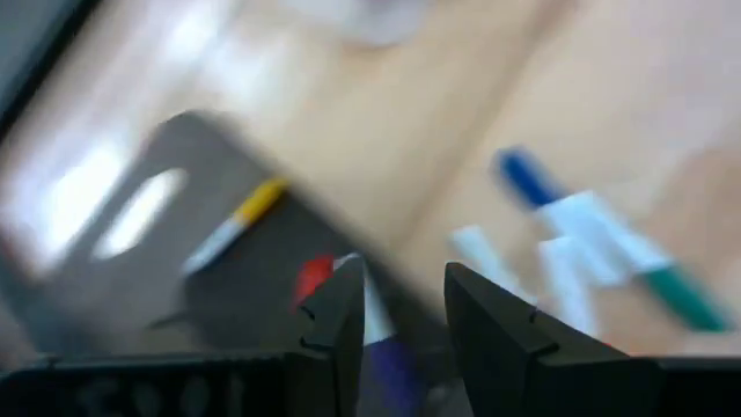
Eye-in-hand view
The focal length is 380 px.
If a detector's box slid from the purple-and-white marker at (382, 346) onto the yellow marker at (237, 220) by mistake, did it slide left or right?
a: right
b: left
b
If the robot turns its camera a little to the left, does the grey tray at (249, 295) move toward the middle of the view?
a: yes
b: no
a
To move the yellow marker at (237, 220) farther from the middle of the picture, which way would it have to go, right or left?
a: right
b: left
b
